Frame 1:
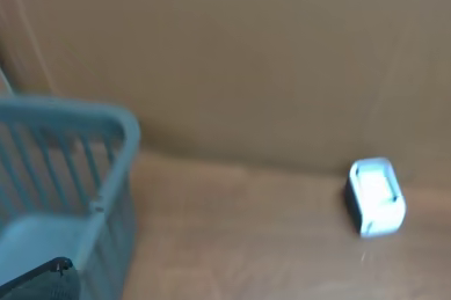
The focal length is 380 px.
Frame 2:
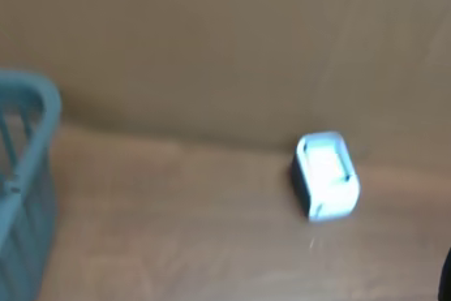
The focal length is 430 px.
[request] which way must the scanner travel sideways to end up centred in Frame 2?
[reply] left
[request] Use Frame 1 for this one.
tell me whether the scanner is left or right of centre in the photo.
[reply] right
